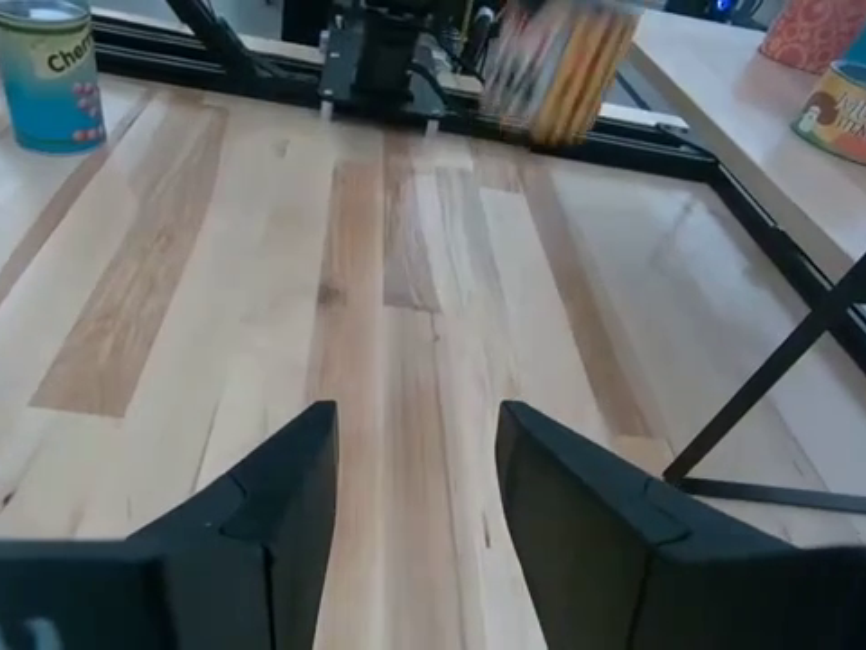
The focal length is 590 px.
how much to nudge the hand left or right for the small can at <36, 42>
left 235 mm
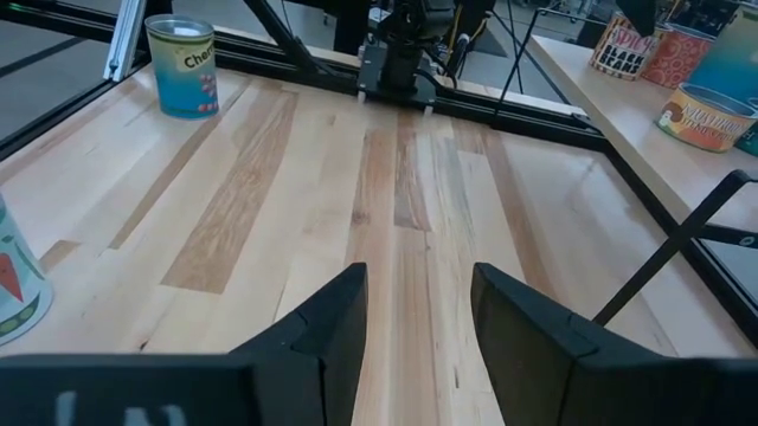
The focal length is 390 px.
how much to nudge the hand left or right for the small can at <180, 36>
left 228 mm
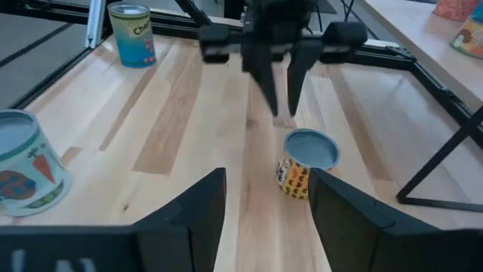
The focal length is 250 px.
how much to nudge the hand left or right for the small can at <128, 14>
left 205 mm
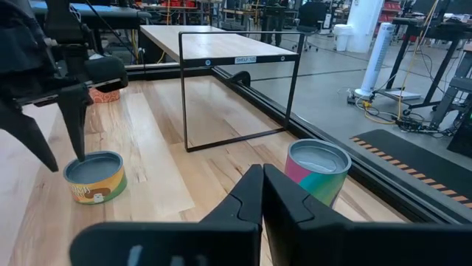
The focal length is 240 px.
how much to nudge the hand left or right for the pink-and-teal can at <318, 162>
right 72 mm
